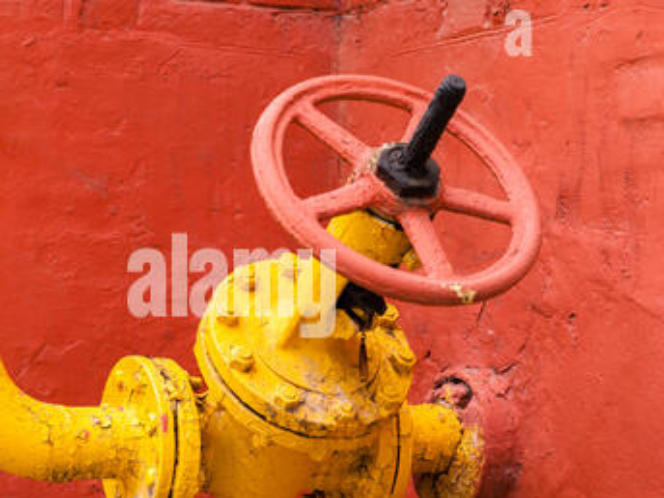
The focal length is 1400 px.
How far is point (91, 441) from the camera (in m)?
1.21
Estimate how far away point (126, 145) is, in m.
1.53
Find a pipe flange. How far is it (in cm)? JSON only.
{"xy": [159, 446], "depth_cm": 118.7}
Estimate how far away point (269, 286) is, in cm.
123.2
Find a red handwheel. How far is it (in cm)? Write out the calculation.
Pixel: (398, 188)
Opposite edges: (263, 114), (533, 261)
Size in the image = √((533 - 263)² + (261 - 114)²) = 307 px
True size ≈ 24.5 cm
Depth = focal length · true size / size in the image = 1400 · 24.5 / 307 = 111.7 cm
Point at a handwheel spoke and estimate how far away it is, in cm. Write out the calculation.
Pixel: (475, 205)
Opposite edges: (442, 197), (512, 215)
Size in the image = √((512 - 442)² + (215 - 197)²) = 72 px
True size ≈ 5.9 cm
Depth = focal length · true size / size in the image = 1400 · 5.9 / 72 = 114.7 cm
